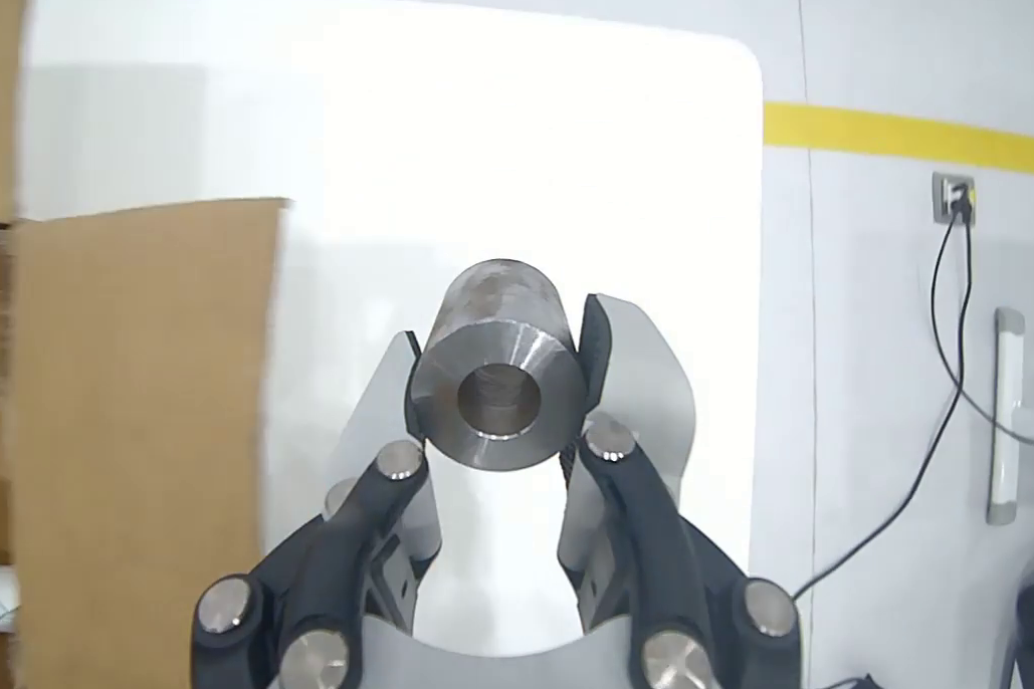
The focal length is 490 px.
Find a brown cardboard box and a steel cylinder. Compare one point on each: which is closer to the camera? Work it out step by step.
Brown cardboard box: at (83, 364), depth ≈ 16.3 cm
Steel cylinder: at (498, 386), depth ≈ 11.3 cm
Compare the depths: 11.3 < 16.3
Closer: steel cylinder
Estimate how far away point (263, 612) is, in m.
0.070
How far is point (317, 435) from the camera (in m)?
0.326
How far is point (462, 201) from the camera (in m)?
0.341
